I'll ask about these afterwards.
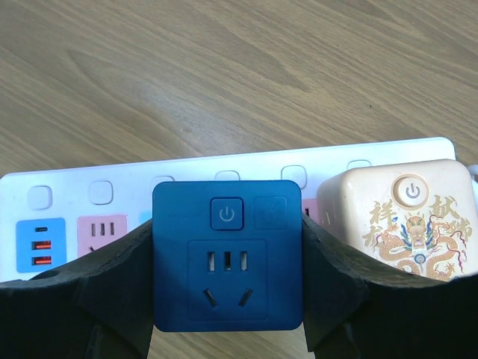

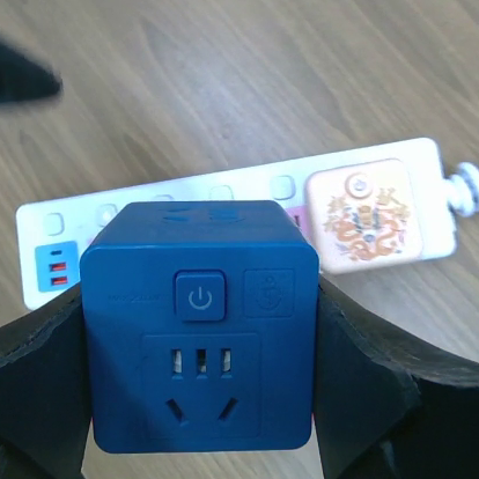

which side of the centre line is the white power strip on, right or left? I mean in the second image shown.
left

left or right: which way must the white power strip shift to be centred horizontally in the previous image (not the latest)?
right

